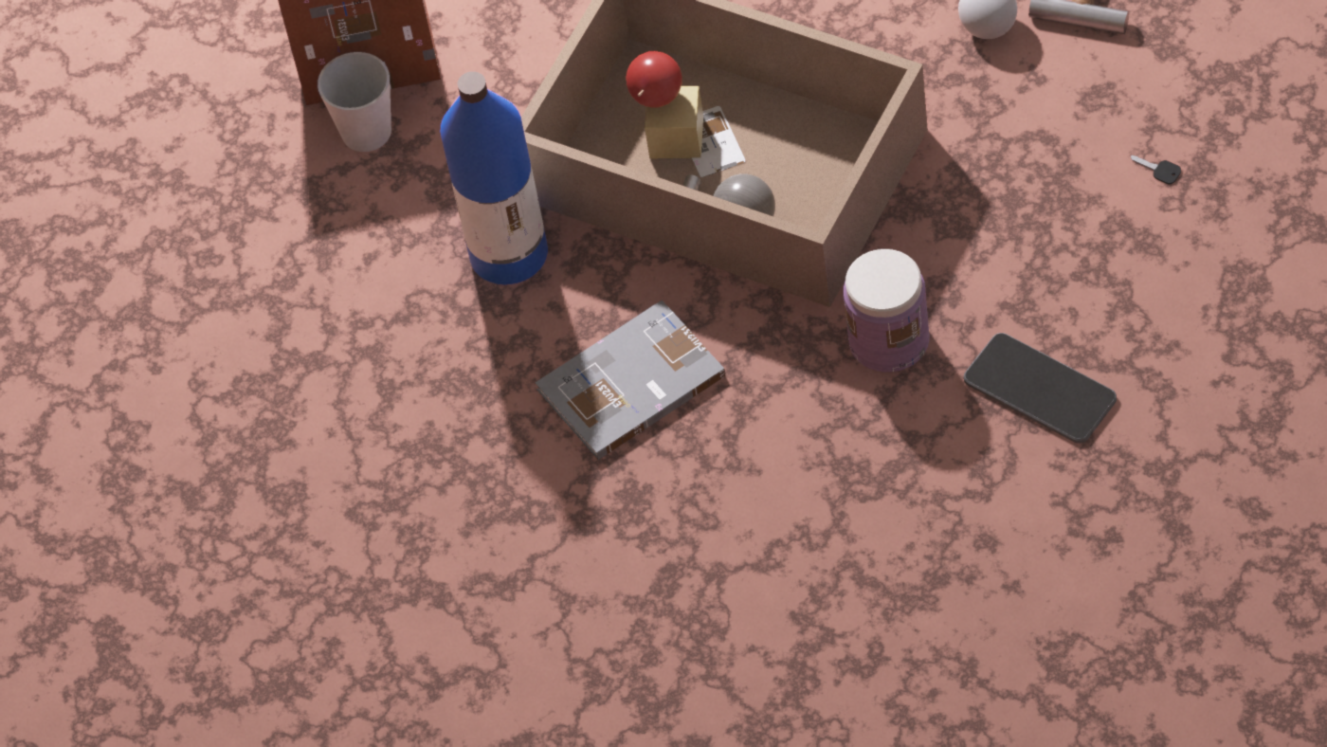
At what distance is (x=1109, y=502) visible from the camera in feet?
15.278

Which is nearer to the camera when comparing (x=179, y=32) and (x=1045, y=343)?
(x=1045, y=343)

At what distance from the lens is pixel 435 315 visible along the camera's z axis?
4873mm

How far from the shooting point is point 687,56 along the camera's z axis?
502.9cm

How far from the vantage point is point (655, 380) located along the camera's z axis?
4781mm

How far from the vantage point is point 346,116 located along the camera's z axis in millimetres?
4936

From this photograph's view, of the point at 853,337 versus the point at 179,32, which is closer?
the point at 853,337

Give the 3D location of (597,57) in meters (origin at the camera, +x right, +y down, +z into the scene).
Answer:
(-0.074, -0.356, 4.981)

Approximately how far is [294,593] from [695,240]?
59.1 centimetres

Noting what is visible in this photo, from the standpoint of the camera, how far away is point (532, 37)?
507.5 centimetres

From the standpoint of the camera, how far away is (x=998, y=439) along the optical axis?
185.57 inches

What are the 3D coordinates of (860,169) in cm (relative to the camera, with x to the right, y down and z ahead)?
(21.3, -22.1, 477.9)

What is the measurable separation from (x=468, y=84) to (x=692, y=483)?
488 millimetres

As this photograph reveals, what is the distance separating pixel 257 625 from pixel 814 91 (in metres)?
0.886

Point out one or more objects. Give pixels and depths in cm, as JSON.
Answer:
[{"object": "block", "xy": [676, 126], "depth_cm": 490.7}, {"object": "cup", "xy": [358, 99], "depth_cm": 501.7}]

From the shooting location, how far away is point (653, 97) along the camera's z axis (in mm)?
4886

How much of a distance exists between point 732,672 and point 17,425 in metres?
0.859
